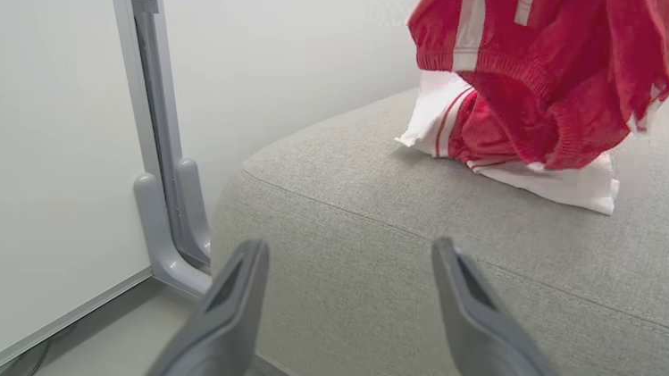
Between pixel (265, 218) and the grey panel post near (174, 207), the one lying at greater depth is the grey panel post near (174, 207).
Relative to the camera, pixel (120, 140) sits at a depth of 66.0 centimetres.
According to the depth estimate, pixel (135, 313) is 76.6 centimetres from the camera.
